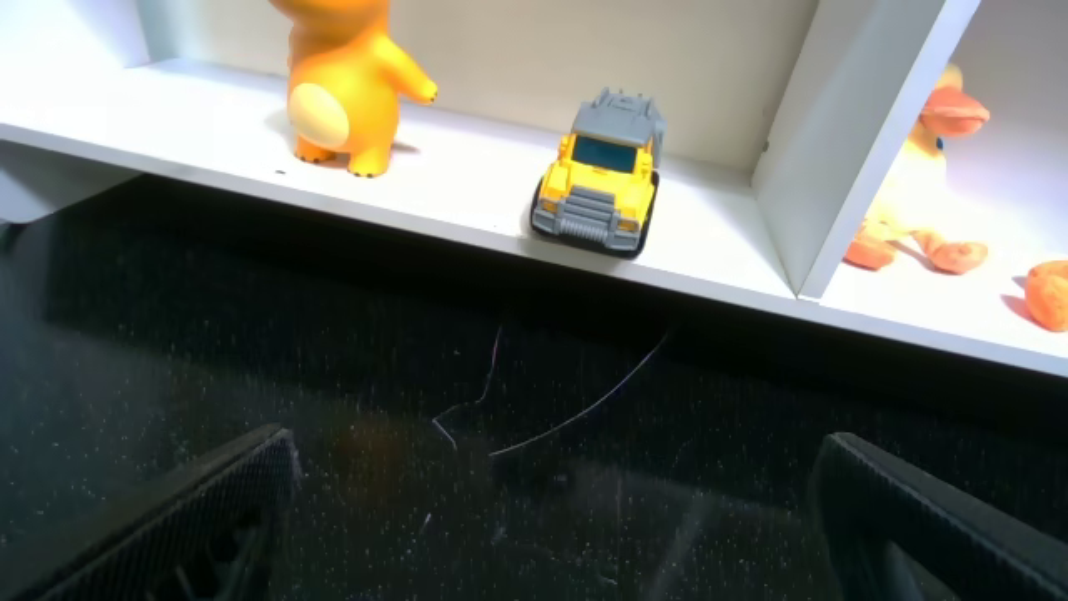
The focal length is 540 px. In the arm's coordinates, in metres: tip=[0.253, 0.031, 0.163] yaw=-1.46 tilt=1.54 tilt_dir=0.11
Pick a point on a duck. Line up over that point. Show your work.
Duck: at (955, 121)
Going straight down, the gripper lands: below the image
Error right in the image ≈ 0.229 m
Error up in the image ≈ 0.274 m
Image right, in the arm's axes = (cos(yaw), sin(yaw)) = (cos(-1.46), sin(-1.46)) = (0.111, -0.994)
Image up, in the arm's axes = (-sin(yaw), cos(yaw)) = (0.994, 0.111)
Move = error right × image right + error up × image up = 0.229 × (0.111, -0.994) + 0.274 × (0.994, 0.111) = (0.298, -0.197) m
Goal = tip + move = (0.253, 0.031) + (0.298, -0.197) = (0.551, -0.166) m
Length of the move = √(0.298² + (-0.197)²) = 0.357 m
Lined up before moving (within 0.02 m)? 0.357 ≥ 0.02, so no
